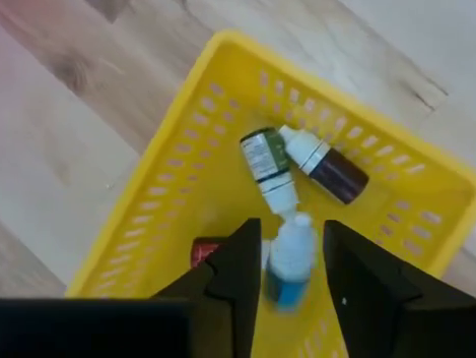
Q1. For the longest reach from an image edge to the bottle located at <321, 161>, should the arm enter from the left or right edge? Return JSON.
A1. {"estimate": "left"}

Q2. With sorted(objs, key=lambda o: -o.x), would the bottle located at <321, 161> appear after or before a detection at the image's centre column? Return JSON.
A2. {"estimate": "before"}

